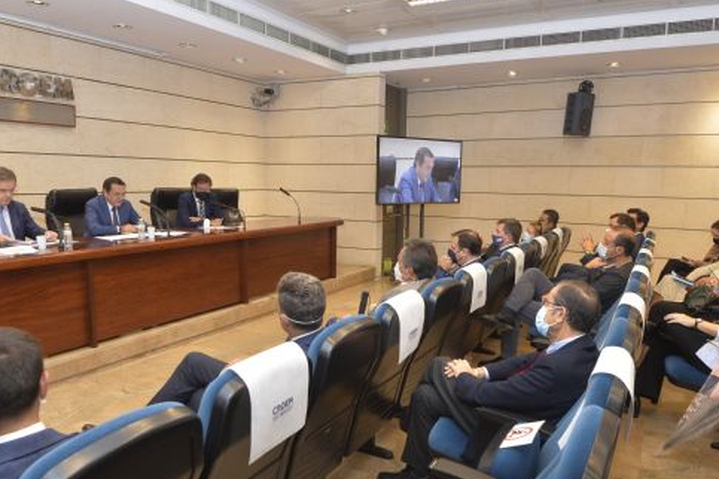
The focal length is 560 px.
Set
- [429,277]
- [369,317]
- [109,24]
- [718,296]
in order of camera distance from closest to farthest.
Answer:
1. [369,317]
2. [429,277]
3. [718,296]
4. [109,24]

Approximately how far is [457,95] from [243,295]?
5.23m

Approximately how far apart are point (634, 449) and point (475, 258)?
151cm

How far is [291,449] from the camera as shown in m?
1.88

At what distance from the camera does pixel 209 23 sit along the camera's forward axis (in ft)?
18.7

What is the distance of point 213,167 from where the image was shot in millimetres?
8096

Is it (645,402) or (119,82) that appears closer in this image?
(645,402)

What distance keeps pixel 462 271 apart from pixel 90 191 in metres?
4.04

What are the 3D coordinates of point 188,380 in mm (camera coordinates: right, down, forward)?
(-646, 531, 2064)

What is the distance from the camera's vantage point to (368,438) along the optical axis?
2.62 metres

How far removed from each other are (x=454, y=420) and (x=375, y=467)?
27.6 inches

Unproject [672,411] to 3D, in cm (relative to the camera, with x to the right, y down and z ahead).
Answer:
(207, 114, 371)

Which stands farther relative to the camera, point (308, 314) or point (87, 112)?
point (87, 112)

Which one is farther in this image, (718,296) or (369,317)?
(718,296)

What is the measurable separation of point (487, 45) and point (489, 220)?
110 inches

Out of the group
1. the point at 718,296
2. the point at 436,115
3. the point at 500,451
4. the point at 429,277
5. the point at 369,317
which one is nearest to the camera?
the point at 500,451

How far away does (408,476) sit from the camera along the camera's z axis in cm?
263

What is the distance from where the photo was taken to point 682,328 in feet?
11.0

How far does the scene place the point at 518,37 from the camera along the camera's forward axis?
7.08 m

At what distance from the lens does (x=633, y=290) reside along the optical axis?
312 cm

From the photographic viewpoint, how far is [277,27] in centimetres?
667

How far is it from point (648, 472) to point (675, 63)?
6125mm

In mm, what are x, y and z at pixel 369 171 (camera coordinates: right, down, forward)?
(149, -991, 8245)
